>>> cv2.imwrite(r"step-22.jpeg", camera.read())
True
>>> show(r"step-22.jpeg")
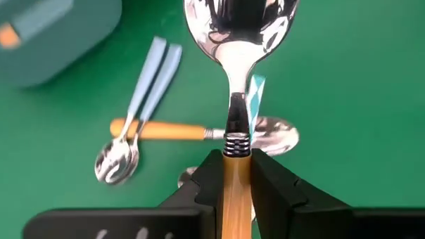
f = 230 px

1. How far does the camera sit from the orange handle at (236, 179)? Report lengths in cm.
Approx. 9.2 cm
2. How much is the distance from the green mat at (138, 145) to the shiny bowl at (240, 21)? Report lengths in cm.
Approx. 17.8 cm
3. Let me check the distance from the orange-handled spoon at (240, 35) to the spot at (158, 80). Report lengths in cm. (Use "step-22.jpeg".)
Approx. 15.6 cm
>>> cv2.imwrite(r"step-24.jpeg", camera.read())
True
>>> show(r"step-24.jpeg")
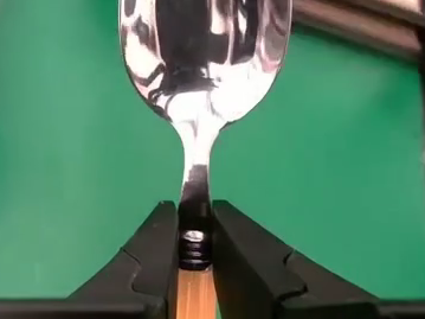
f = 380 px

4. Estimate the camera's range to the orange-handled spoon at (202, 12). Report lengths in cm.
Approx. 9.6 cm
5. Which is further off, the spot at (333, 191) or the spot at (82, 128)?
The spot at (333, 191)
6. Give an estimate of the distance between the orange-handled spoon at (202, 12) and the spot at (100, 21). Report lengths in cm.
Approx. 30.1 cm
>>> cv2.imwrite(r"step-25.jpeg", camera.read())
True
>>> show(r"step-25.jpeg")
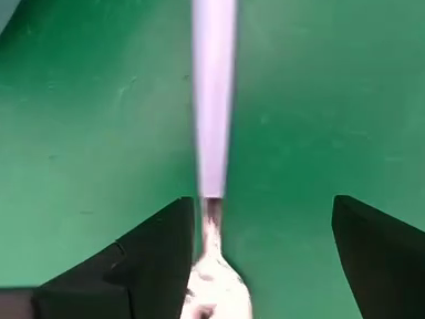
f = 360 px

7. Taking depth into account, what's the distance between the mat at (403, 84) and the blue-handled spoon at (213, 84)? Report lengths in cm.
Approx. 7.0 cm
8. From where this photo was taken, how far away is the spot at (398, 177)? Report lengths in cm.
Approx. 13.1 cm
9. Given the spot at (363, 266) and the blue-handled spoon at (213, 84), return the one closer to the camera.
The spot at (363, 266)
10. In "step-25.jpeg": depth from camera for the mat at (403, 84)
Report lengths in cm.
Approx. 12.7 cm
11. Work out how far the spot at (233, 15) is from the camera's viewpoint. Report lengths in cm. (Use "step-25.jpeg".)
Approx. 12.4 cm
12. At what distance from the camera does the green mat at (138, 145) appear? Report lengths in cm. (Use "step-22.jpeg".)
Approx. 23.7 cm
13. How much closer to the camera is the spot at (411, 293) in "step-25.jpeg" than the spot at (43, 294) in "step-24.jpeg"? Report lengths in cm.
19.8 cm
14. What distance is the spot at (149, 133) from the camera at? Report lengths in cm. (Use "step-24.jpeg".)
Approx. 33.4 cm
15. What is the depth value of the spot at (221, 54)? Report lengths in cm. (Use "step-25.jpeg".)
Approx. 12.4 cm
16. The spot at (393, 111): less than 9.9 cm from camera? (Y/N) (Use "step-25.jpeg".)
N
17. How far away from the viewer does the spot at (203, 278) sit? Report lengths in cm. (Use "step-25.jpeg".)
Approx. 13.5 cm
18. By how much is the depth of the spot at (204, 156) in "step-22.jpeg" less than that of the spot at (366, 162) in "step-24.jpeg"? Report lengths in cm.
14.8 cm
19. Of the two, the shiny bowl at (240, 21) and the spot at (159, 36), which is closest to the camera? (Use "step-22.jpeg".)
The shiny bowl at (240, 21)
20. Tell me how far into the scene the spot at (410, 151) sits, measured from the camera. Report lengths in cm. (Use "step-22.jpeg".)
Approx. 26.8 cm
